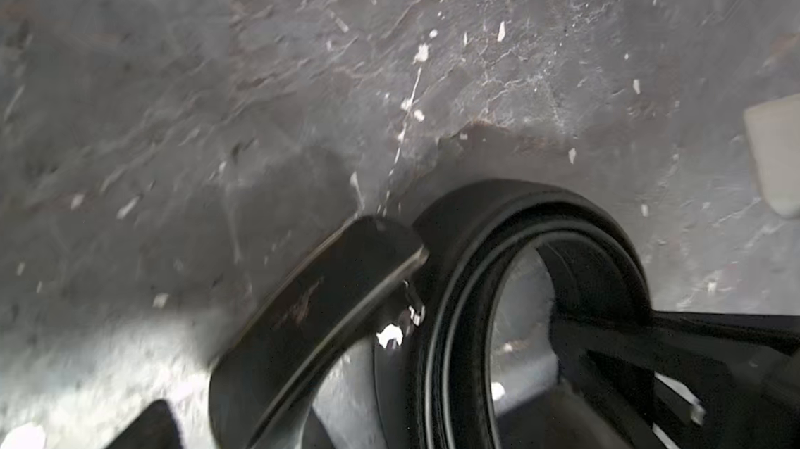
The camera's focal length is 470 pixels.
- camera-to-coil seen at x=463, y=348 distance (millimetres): 140
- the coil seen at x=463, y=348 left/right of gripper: right
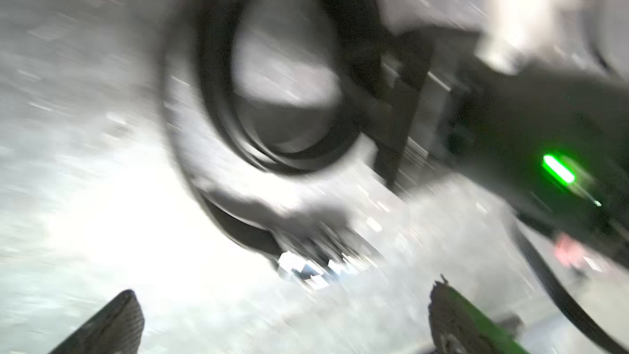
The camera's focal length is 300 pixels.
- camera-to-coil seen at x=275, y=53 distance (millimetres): 195
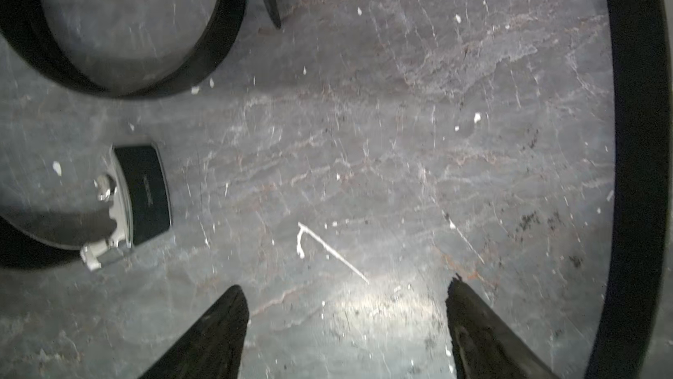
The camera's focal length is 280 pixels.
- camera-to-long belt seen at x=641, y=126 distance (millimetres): 189
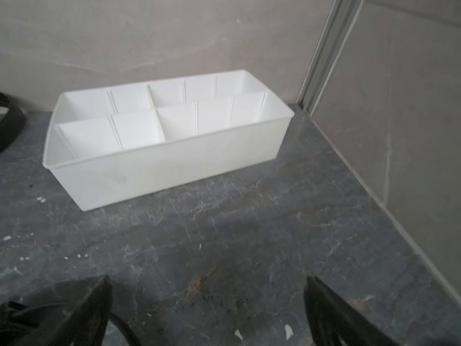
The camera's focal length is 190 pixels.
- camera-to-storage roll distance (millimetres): 329
